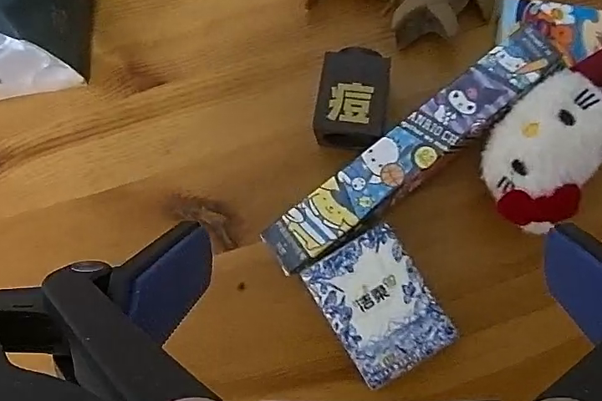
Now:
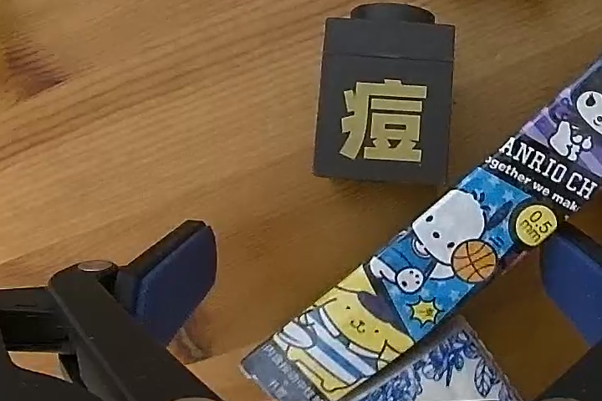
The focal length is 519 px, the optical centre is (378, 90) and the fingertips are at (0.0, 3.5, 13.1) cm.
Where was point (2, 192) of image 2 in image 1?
[113, 147]
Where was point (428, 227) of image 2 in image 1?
[369, 155]
